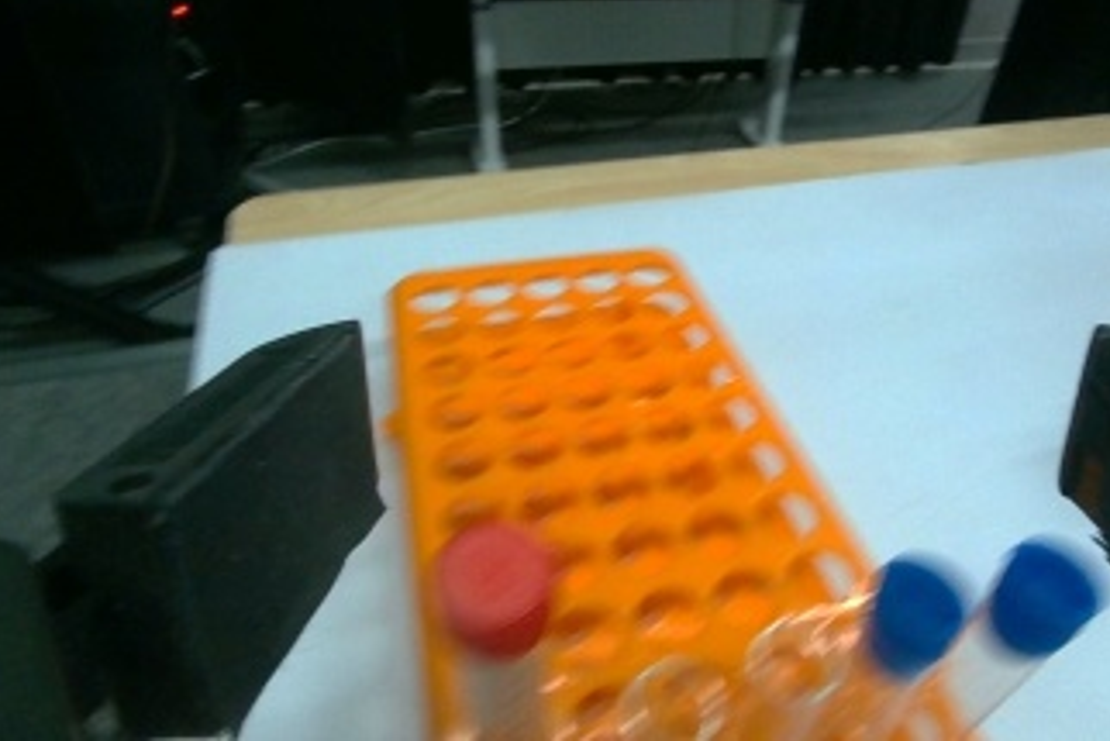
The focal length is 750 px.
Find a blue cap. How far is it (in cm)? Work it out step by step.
Position in the image: (915, 622)
Edge pixels: (896, 676), (934, 565)
Apparent span = √((934 - 896)² + (676 - 565)²) = 117 px
True span ≈ 2.1 cm
Depth = focal length × true span / apparent span = 750 × 2.1 / 117 = 13.5 cm
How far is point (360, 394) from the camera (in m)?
0.085
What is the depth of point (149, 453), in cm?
6.2
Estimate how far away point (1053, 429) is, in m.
0.338
